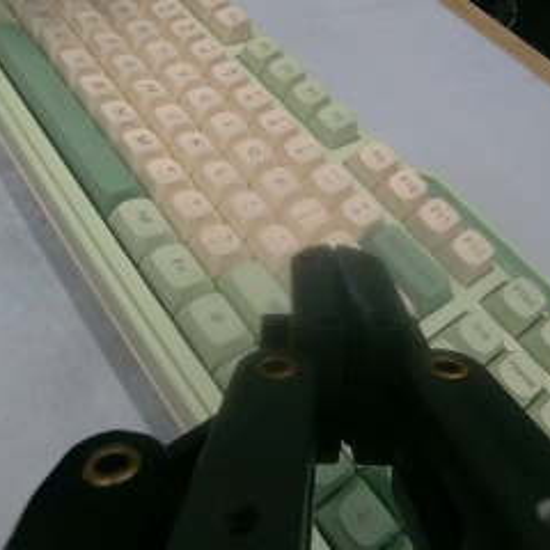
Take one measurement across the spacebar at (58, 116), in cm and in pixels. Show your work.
True size ≈ 1.6 cm
Edge pixels: (43, 127), (77, 104)
Apparent size = √((77 - 43)² + (127 - 104)²) = 41 px
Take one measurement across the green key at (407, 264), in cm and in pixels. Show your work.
True size ≈ 3.5 cm
Edge pixels: (380, 230), (439, 303)
Apparent size = √((439 - 380)² + (303 - 230)²) = 94 px
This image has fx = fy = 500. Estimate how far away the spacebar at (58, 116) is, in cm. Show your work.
Distance from the camera = focal length × true size / apparent size = 500 × 1.6 / 41 = 19.5 cm
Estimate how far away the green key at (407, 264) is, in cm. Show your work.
Distance from the camera = focal length × true size / apparent size = 500 × 3.5 / 94 = 18.6 cm
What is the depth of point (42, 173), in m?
0.187
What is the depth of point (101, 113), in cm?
20.1
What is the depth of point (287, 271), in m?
0.177
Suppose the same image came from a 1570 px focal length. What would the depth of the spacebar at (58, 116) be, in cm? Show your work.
Distance from the camera = focal length × true size / apparent size = 1570 × 1.6 / 41 = 61.3 cm
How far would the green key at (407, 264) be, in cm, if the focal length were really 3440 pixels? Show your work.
Distance from the camera = focal length × true size / apparent size = 3440 × 3.5 / 94 = 128.1 cm
